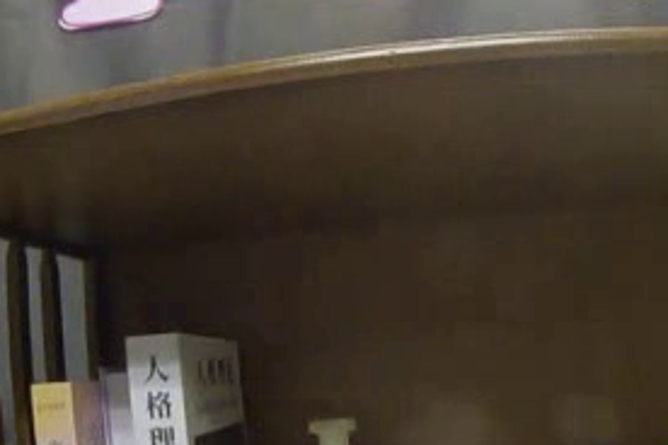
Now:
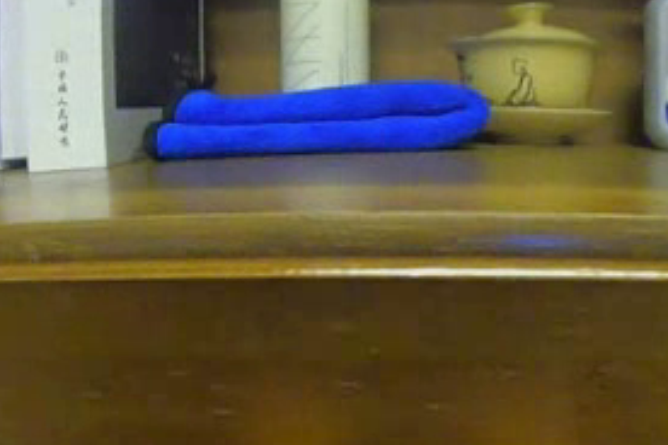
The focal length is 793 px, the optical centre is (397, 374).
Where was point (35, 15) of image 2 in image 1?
out of view
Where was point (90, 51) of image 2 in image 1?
out of view
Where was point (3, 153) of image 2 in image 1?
out of view
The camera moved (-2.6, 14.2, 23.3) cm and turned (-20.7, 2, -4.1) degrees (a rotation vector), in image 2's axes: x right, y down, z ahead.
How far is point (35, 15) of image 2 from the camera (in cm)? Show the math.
In image 1: out of view, so can't triangulate
Estimated depth ≈ 25.8 cm
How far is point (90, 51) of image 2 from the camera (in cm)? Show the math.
In image 1: out of view, so can't triangulate
Estimated depth ≈ 26.6 cm
